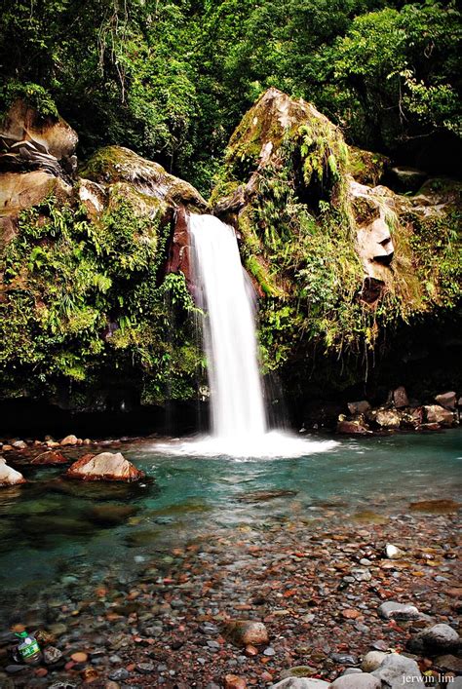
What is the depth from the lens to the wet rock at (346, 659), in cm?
268.3
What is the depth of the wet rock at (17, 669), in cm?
271.5
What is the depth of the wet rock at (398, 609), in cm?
311.7
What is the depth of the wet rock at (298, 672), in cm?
259.8
